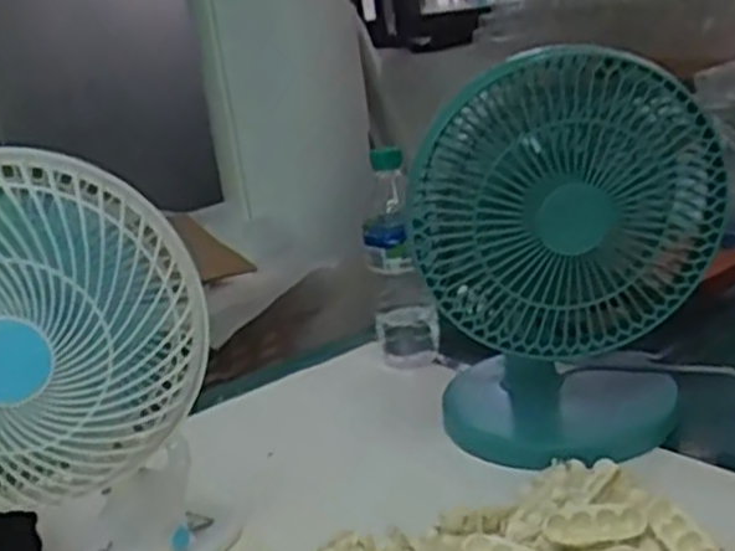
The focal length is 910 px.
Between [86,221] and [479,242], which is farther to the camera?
[479,242]

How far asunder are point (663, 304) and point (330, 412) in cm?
32.9

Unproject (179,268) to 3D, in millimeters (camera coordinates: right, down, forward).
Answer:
(-115, -4, 554)

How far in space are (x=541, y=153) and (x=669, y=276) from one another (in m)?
0.144

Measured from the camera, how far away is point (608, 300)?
695 mm

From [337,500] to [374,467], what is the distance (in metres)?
0.046

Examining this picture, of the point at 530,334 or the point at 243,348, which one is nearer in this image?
the point at 530,334

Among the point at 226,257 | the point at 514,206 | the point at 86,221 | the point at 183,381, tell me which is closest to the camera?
the point at 86,221

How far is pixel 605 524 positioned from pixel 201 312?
29.3cm

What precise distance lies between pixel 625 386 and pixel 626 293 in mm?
132

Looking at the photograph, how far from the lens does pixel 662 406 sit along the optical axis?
2.490 feet

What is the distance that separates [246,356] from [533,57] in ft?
4.330

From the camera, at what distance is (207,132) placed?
202.0 centimetres

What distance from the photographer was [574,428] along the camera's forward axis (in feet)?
2.434

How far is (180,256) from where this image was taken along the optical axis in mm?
550

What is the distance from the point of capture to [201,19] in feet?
6.225

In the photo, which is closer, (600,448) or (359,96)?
(600,448)

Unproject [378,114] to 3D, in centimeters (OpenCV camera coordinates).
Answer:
(2.7, -40.7, 230.0)

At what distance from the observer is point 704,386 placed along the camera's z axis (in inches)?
31.30

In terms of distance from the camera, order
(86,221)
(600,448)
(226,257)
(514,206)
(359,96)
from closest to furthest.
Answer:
(86,221)
(514,206)
(600,448)
(226,257)
(359,96)

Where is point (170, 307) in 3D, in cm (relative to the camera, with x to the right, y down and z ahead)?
(-11.9, 1.9, 55.0)

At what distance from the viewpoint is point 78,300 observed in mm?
498

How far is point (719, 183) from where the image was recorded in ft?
2.177
